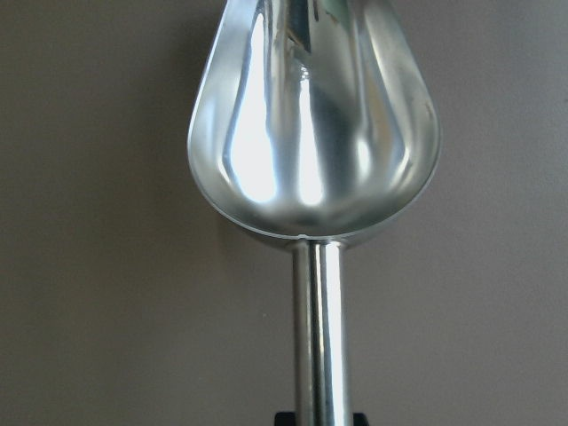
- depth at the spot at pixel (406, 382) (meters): 0.236
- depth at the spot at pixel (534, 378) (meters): 0.234
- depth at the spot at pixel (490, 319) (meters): 0.232
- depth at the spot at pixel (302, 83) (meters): 0.129
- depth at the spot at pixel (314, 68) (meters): 0.130
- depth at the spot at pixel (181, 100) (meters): 0.225
